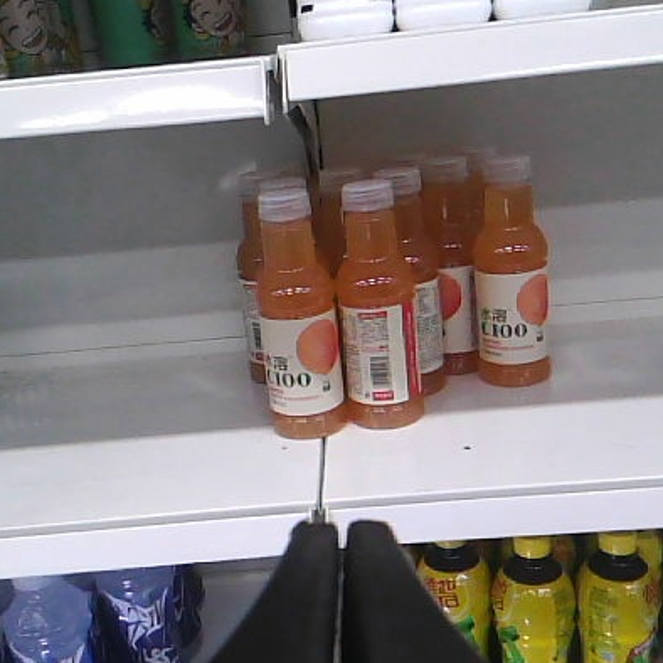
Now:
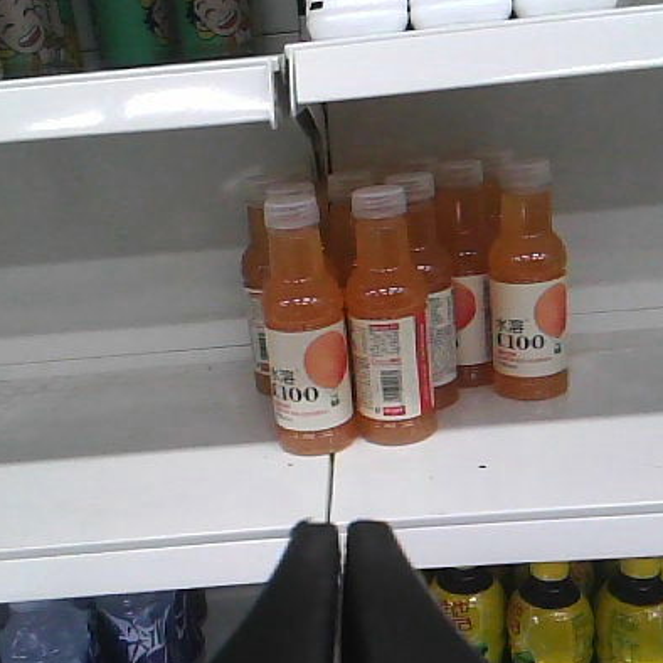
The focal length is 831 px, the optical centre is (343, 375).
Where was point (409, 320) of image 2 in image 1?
[397, 308]
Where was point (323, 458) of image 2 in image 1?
[316, 441]
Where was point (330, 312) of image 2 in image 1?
[321, 301]
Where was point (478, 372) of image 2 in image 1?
[464, 360]
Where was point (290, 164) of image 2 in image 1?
[283, 160]
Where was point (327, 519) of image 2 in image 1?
[320, 502]
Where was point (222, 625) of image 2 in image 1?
[220, 616]
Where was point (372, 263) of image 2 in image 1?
[361, 254]
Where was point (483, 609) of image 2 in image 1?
[469, 587]
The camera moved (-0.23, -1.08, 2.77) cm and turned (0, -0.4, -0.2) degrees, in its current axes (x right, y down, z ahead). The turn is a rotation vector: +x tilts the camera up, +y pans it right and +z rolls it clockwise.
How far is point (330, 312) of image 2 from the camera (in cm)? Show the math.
Same point in image 1: (321, 301)
Lens distortion: small
Corrected for the turn = (321, 301) rotated by (0, 0.4, 0.2) degrees = (327, 301)
Disparity in y = 301 - 312 = -11 px
Pixels from centre = 301 - 375 = -74 px
Depth = (focal length × move down - pixels from centre × move ahead) / disparity = (831 × (-1.08) - (-74) × 2.77) / (-11) = (-897.48 - (-204.98)) / (-11) = -692.5 / (-11) = 63.0 cm
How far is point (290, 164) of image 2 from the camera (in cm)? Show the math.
Same point in image 1: (283, 160)
Lens distortion: small
Corrected for the turn = (283, 160) rotated by (0, 0.4, 0.2) degrees = (290, 160)
Disparity in y = 160 - 164 = -4 px, too small to triangulate
Estimated depth ≈ 81.0 cm
